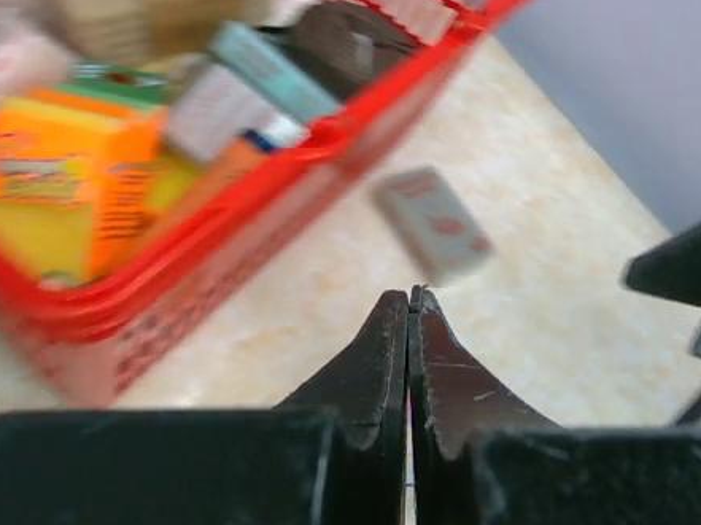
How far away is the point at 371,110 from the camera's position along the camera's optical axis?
31.7cm

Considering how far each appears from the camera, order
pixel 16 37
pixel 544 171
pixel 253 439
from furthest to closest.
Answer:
1. pixel 544 171
2. pixel 16 37
3. pixel 253 439

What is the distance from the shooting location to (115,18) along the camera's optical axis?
41.5 cm

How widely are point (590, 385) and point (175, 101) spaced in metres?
0.432

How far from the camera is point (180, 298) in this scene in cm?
34.1

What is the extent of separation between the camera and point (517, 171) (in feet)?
2.248

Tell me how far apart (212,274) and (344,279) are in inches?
7.65

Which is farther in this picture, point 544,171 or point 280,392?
point 544,171

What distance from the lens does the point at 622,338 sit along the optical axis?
607mm

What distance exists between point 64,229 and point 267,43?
19.7 centimetres

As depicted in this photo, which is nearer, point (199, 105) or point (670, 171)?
point (199, 105)

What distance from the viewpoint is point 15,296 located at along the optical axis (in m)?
0.211

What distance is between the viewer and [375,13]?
1.792ft

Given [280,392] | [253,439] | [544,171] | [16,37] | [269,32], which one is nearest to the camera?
[253,439]

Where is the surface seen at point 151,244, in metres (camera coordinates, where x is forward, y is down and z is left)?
(0.232, -0.007, 0.072)

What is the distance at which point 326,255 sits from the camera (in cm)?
54.8

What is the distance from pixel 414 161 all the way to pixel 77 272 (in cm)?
36.1

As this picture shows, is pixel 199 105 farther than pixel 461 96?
No

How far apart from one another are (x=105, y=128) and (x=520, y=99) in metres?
0.539

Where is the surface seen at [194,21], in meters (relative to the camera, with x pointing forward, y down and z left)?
(0.452, -0.176, 0.113)

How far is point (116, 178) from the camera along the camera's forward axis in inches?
15.25

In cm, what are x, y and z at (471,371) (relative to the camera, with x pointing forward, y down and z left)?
(9.3, 1.6, -1.8)

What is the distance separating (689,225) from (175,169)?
0.637m
